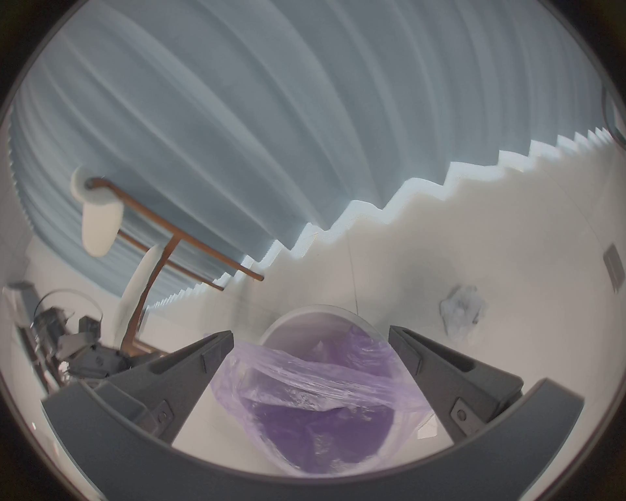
The point at [159, 297] is farther from the camera than the point at [282, 140] by 102 centimetres.
The point at [161, 240] is farther from the camera than the point at [243, 159] by 19 centimetres.
The point at [286, 276] is farther from the camera than the point at [407, 322] by 31 centimetres.
The point at [257, 110] appears at a camera distance of 32 centimetres.
The point at [407, 322] lies at a distance from the point at [257, 110] of about 60 centimetres.
The point at [286, 276] and the point at [243, 159] are 44 centimetres apart.
The direct distance between the point at [282, 140] and the point at [159, 297] works out to 205 centimetres.
